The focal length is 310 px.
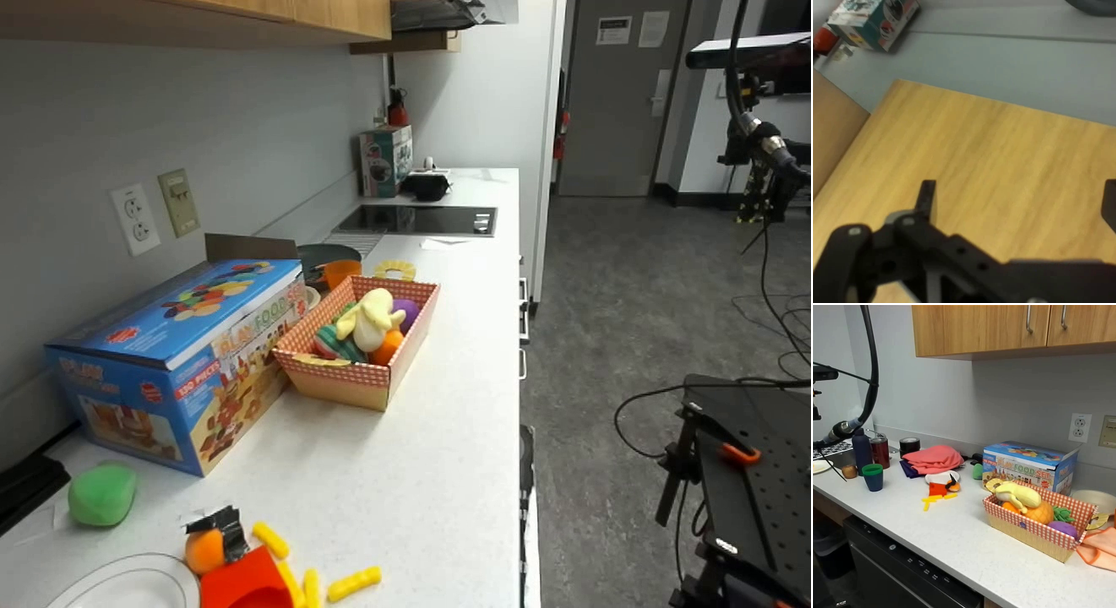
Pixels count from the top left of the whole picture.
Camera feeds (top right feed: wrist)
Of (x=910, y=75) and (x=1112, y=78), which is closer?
(x=1112, y=78)

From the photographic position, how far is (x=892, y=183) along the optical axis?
1.159ft

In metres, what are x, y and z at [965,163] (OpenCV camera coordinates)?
(0.001, 0.013, 0.311)

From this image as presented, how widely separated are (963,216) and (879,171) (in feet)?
0.47

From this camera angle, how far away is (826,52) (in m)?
1.55

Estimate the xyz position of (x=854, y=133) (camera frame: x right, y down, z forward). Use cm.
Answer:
(-15.9, -2.7, 44.4)

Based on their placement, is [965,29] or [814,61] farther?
[814,61]

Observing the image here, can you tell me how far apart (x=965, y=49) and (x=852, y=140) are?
675 mm

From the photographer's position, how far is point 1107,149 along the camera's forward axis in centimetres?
24.5

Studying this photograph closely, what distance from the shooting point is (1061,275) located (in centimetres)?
9.1

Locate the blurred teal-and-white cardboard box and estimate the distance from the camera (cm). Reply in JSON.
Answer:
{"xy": [874, 25], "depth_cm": 113.5}

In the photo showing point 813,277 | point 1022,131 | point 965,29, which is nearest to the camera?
point 813,277

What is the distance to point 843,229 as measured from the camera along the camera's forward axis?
0.350 ft

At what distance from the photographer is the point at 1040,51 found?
846 mm

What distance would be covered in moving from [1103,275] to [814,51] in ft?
5.65

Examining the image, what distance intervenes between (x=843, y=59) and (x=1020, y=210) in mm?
1418

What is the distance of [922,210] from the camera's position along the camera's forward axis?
0.13 m

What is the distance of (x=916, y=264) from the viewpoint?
0.357 feet
